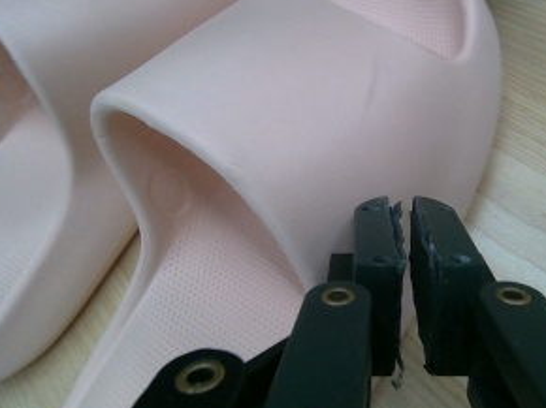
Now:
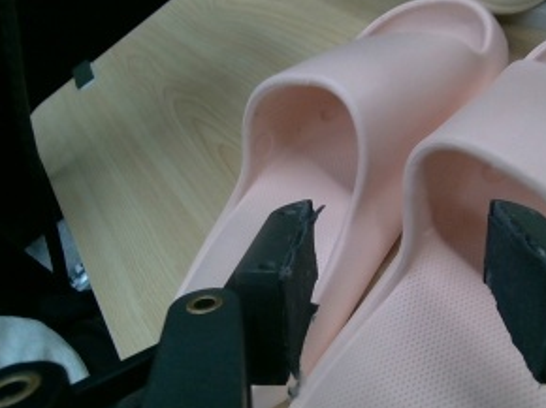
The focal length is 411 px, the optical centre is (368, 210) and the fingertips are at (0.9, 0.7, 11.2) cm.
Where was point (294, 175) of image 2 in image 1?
[47, 132]
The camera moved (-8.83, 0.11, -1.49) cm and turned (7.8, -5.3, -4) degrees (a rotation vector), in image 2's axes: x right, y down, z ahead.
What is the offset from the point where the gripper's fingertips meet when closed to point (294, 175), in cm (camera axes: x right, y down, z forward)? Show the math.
Same point in image 1: (47, 132)
Lens distortion: small
With the camera's turn undone = (47, 132) rotated by (-7.8, 5.3, 4) degrees = (113, 173)
Disparity in x = 113 − 294 = -181 px
Pixels from centre = 113 − 368 = -255 px
Depth = (focal length × move right − pixels from centre × move ahead) ÷ disparity = (411 × (-8.83) − (-255) × (-1.49)) ÷ (-181) = (-3629.13 − 379.95) ÷ (-181) = -4009.08 ÷ (-181) = 22.1 cm
Right of the camera = (x − centre x) × depth ÷ focal length = (294 − 368) × 22.1 ÷ 411 = -4.0 cm
Down from the camera = (y − centre y) × depth ÷ focal length = (175 − 210) × 22.1 ÷ 411 = -1.9 cm
Offset = (right, down, depth) − fingertips = (-4.0, -1.9, 22.1) − (0.9, 0.7, 11.2) = (-4.9, -2.6, 10.9) cm
Is that point where the fingertips would close? no
